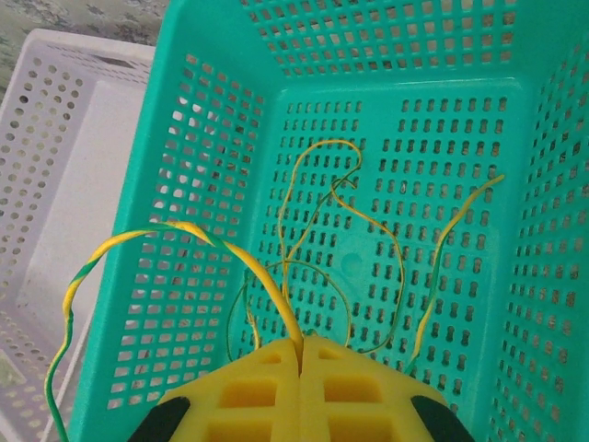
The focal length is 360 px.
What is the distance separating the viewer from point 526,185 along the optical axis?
0.205 m

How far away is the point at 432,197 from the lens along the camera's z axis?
9.60 inches

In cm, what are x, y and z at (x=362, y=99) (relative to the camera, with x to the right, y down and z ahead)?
(5.2, -9.4, 27.9)

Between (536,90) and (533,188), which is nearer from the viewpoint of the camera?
(533,188)

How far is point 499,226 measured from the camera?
0.221 m

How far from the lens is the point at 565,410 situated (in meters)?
0.126

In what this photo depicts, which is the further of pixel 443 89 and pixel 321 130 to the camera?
pixel 321 130

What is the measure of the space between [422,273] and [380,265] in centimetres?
2.9

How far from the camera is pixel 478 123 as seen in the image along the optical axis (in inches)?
9.33

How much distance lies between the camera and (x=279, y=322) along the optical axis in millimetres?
281

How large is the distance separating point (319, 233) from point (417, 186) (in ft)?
0.260

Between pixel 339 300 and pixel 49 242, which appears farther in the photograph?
pixel 49 242

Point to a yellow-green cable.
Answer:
(235, 250)

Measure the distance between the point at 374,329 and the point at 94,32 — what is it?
1.323ft

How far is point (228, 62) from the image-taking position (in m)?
0.270

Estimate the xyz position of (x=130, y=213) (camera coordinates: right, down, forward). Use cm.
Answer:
(-10.8, -0.5, 23.3)

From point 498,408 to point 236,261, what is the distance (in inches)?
8.05

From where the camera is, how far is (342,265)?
26.6cm
